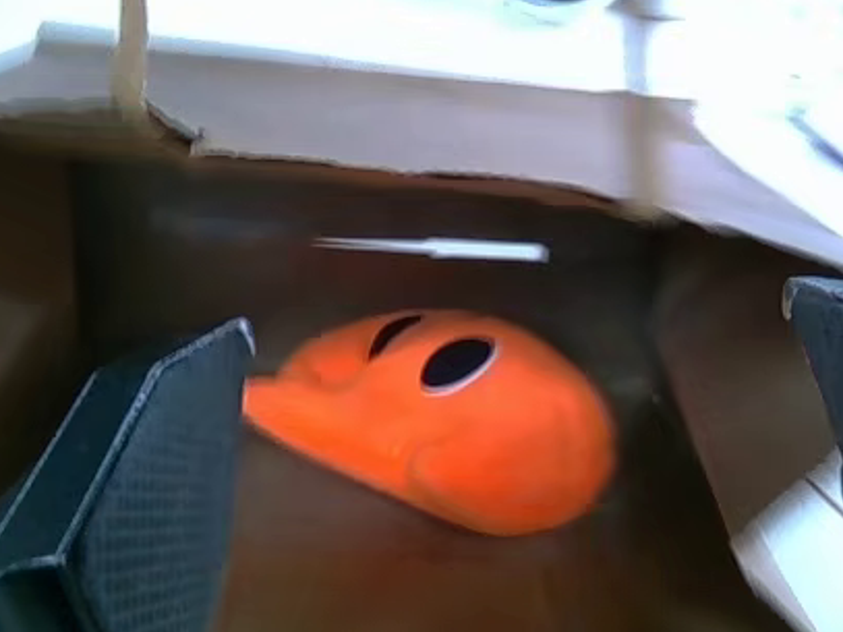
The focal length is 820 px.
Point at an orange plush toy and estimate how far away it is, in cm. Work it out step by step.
Position in the image: (450, 411)
Edges: (306, 344), (606, 480)
Size in pixels = sqrt((606 - 306)^2 + (480 - 344)^2) = 329 px
True size ≈ 8.9 cm
Depth = focal length * true size / size in pixels = 820 * 8.9 / 329 = 22.2 cm
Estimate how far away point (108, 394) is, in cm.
7.5
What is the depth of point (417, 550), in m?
0.20
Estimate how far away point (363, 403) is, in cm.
21.1
